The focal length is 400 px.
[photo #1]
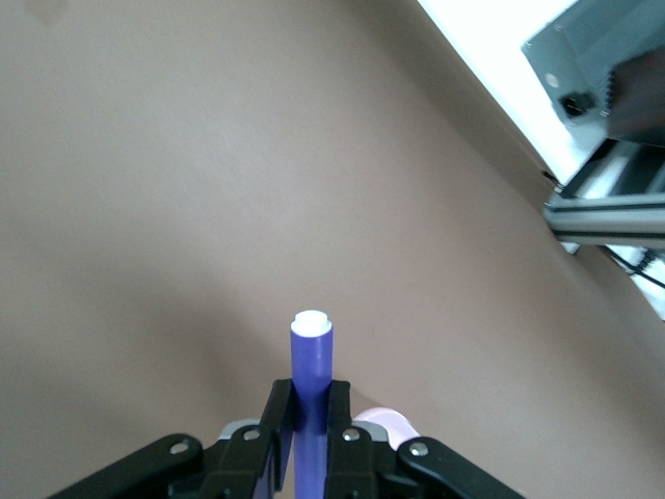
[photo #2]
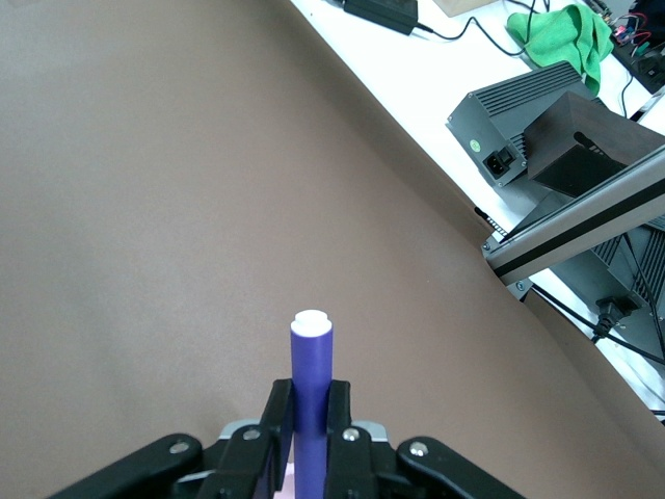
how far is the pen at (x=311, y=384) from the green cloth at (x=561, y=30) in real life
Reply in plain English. Approximately 73.9 centimeters.
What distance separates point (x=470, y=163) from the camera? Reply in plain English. That's 52.0 centimeters.
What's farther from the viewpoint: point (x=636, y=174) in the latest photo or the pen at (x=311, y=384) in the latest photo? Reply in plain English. That's point (x=636, y=174) in the latest photo.
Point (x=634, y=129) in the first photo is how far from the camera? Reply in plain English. Point (x=634, y=129) in the first photo sits about 40.5 centimeters away.
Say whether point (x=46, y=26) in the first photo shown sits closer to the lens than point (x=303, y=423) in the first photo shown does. No
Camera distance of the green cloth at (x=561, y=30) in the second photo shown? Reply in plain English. The green cloth at (x=561, y=30) in the second photo shown sits about 64.1 centimeters away.
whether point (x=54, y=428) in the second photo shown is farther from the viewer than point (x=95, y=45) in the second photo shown No
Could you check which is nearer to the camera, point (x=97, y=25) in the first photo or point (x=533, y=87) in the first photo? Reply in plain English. Point (x=97, y=25) in the first photo is closest.
